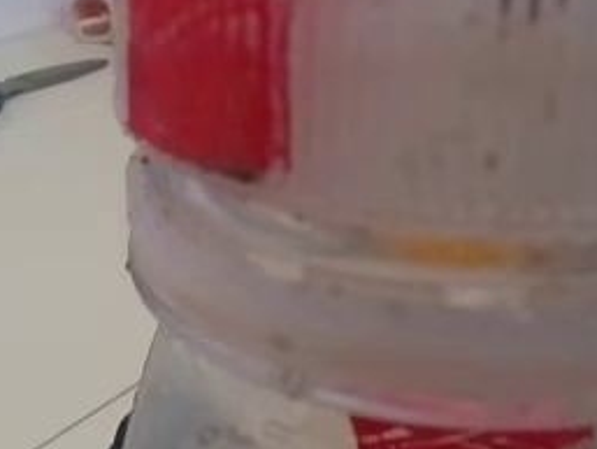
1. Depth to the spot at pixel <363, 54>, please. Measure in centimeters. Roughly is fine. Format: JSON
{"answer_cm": 6}
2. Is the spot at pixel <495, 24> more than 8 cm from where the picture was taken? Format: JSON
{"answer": false}
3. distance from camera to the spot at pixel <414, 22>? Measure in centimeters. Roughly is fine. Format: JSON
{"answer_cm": 6}
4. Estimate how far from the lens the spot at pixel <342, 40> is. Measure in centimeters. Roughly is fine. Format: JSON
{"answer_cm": 6}
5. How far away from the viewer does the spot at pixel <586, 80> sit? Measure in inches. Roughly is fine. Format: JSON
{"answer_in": 2}
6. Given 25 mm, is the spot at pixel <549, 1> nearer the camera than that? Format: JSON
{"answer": false}
